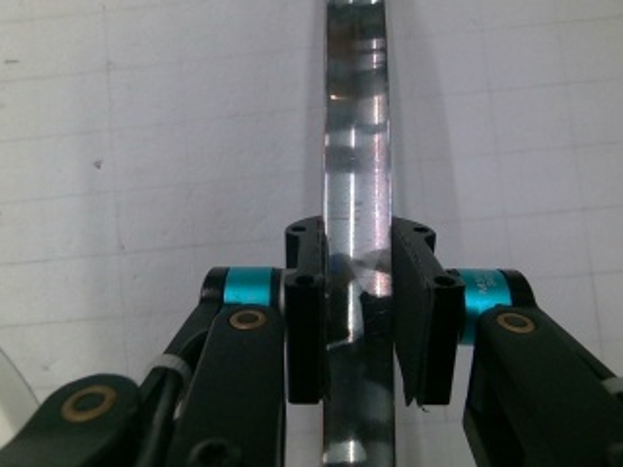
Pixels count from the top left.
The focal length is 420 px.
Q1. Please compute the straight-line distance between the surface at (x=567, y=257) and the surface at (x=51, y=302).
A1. 15.7 cm

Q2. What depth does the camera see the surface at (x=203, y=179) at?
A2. 13.0 cm

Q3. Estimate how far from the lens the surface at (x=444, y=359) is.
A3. 7.1 cm

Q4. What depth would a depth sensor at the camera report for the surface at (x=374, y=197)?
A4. 9.6 cm

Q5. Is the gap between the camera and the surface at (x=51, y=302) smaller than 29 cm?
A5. yes

